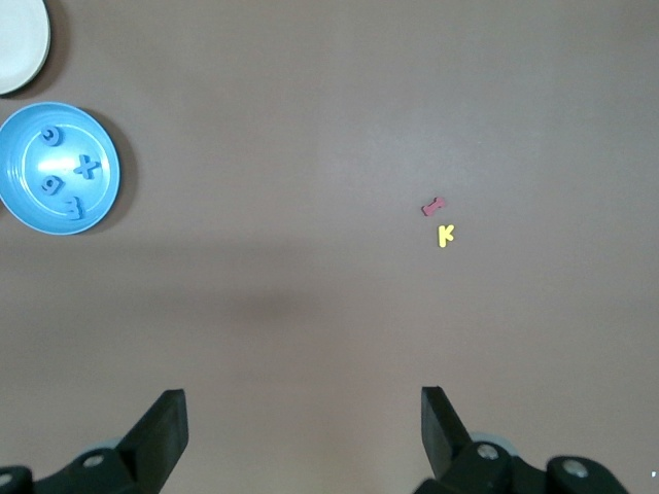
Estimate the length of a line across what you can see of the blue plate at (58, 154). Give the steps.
Real span ≈ 19.5 cm
Opposite edges: (59, 103), (59, 234)
Apparent span = 234 - 103 = 131 px
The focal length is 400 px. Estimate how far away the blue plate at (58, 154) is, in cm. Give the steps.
Distance from the camera = focal length * real span / apparent span = 400 * 19.5 / 131 = 59.5 cm
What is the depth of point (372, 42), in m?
0.576
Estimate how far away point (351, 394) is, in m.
0.653
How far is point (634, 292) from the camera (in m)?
0.611
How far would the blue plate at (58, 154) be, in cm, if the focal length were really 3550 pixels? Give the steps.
Distance from the camera = focal length * real span / apparent span = 3550 * 19.5 / 131 = 528.4 cm
